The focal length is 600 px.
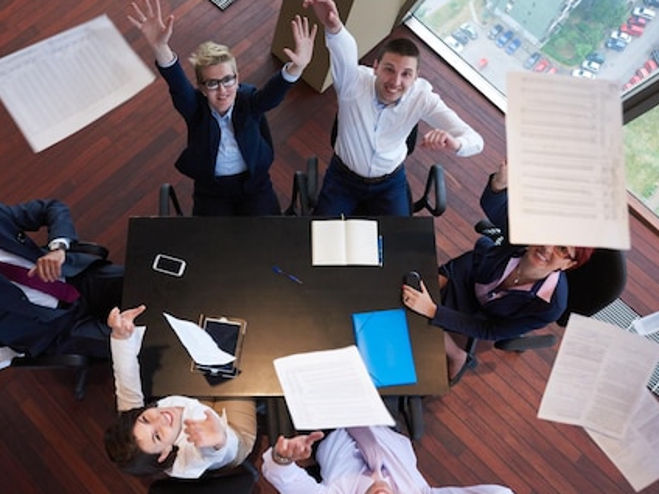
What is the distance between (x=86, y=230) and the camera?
323cm

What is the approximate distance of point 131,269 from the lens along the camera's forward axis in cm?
220

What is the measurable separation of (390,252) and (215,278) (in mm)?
671

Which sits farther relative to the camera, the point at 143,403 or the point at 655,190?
the point at 655,190

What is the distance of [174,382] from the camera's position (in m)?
2.06

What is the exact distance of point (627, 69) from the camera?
3.24 metres

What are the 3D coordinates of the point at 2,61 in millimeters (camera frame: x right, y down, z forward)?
(-1238, -703, 2178)

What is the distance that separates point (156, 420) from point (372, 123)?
1.48m

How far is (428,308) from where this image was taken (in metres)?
2.20

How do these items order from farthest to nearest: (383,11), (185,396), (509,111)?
(383,11)
(185,396)
(509,111)

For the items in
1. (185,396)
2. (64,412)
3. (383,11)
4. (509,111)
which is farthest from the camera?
(383,11)

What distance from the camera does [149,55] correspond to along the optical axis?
3642 millimetres

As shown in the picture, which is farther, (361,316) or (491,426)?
(491,426)

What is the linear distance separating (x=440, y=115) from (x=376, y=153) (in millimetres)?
308

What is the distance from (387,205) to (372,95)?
0.55 metres

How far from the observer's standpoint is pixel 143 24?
7.26 feet

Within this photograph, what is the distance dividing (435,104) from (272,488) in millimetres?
1881

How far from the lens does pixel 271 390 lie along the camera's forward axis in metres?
2.07

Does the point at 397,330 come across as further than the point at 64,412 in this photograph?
No

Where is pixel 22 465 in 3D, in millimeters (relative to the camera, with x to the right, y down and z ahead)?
(-1455, 1035, 2773)

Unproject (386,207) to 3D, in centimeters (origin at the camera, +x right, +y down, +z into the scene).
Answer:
(26, -19, 284)

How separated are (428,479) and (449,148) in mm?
1591

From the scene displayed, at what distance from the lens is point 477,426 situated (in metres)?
3.06
